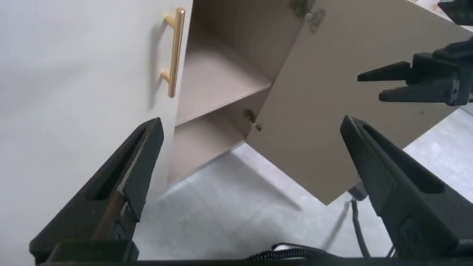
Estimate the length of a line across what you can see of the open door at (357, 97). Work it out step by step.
Physical span: about 39.6 cm
Edges: (285, 61), (425, 131)
Apparent span = sqrt((425 - 285)^2 + (131 - 61)^2) = 157 px
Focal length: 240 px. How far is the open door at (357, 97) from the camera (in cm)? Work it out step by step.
Distance = focal length * physical span / apparent span = 240 * 39.6 / 157 = 60.5 cm
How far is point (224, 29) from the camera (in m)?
0.833
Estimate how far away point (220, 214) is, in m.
0.889
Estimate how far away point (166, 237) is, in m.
0.779
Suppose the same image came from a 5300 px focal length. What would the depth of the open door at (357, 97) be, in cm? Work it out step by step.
Distance = focal length * physical span / apparent span = 5300 * 39.6 / 157 = 1336.8 cm
